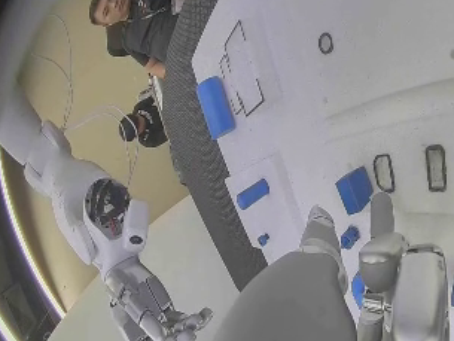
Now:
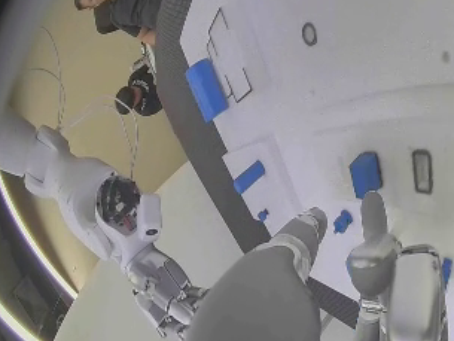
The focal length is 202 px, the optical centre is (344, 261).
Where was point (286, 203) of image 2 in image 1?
[289, 222]
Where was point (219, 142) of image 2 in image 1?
[222, 165]
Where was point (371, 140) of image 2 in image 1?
[380, 145]
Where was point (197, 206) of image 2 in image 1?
[192, 241]
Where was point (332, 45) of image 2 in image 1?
[347, 53]
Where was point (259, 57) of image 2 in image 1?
[273, 70]
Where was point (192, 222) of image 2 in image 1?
[187, 257]
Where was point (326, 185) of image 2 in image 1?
[333, 198]
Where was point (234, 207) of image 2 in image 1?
[231, 236]
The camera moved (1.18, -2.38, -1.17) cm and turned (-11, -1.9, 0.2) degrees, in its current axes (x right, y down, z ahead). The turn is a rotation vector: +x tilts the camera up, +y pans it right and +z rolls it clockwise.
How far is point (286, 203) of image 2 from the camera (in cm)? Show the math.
In image 1: (289, 222)
Lens distortion: too large to triangulate
Depth by eye ≈ 23.4 cm
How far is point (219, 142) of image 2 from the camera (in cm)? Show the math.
In image 1: (222, 165)
Lens distortion: too large to triangulate
Depth by eye ≈ 28.3 cm
